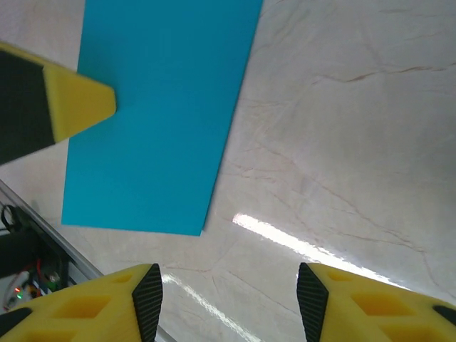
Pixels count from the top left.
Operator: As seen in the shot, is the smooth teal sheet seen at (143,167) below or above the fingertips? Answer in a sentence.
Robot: The smooth teal sheet seen at (143,167) appears above the fingertips in the shot.
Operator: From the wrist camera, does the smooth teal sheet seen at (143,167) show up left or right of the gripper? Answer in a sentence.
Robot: The side of the gripper that the smooth teal sheet seen at (143,167) is on is the left.
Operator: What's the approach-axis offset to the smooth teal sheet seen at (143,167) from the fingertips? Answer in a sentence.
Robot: The forward offset of the smooth teal sheet seen at (143,167) from the gripper's fingertips along the gripper's axis is 96 millimetres.
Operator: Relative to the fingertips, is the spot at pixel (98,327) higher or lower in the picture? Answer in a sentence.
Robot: The spot at pixel (98,327) is lower in the picture.
